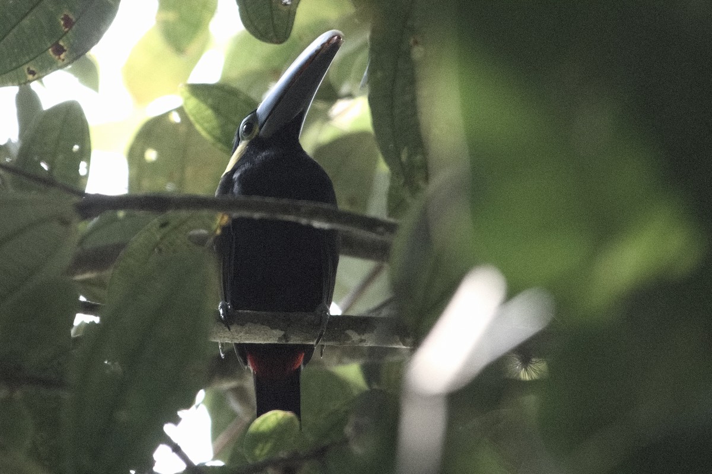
the tree branch at (308, 328) depth estimate (centimetres)	96.2
the tree branch at (308, 328) width, estimated (centimetres)	2.3
